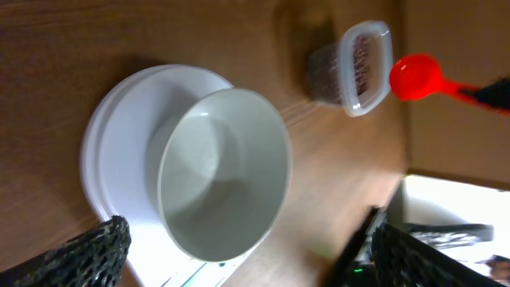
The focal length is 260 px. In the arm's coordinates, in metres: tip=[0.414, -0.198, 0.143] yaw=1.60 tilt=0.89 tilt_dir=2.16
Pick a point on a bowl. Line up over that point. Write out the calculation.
Bowl: at (218, 152)
Going straight down, the gripper lands at: (160, 200)
Offset right in the image: about 0.071 m
Offset up in the image: about 0.023 m
Image right, in the arm's axes = (cos(yaw), sin(yaw)) = (cos(1.60), sin(1.60)) = (-0.029, 1.000)
Image up, in the arm's axes = (-sin(yaw), cos(yaw)) = (-1.000, -0.029)
Move = offset right * image right + offset up * image up = 0.071 * (-0.029, 1.000) + 0.023 * (-1.000, -0.029) = (-0.025, 0.070) m
Target = tip + move = (0.414, -0.198) + (-0.025, 0.070) = (0.389, -0.128) m
Distance to move = sqrt((-0.025)^2 + 0.070^2) = 0.074 m
Lined up already (within 0.02 m)? 0.074 >= 0.02, so no
